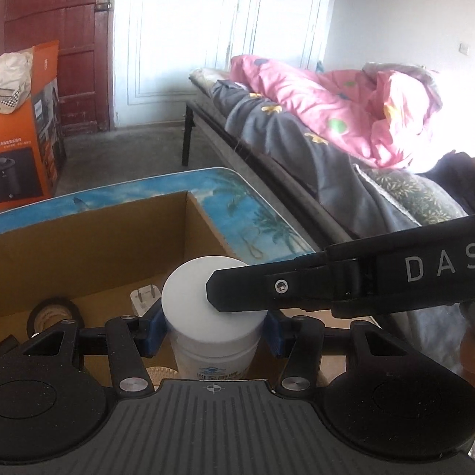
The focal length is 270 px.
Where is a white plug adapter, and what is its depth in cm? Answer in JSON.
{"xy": [143, 301], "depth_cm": 23.6}
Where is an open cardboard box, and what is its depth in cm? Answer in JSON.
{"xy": [68, 234], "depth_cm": 22.7}
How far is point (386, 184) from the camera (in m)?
0.413
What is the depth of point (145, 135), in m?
1.708
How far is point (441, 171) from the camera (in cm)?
52.4
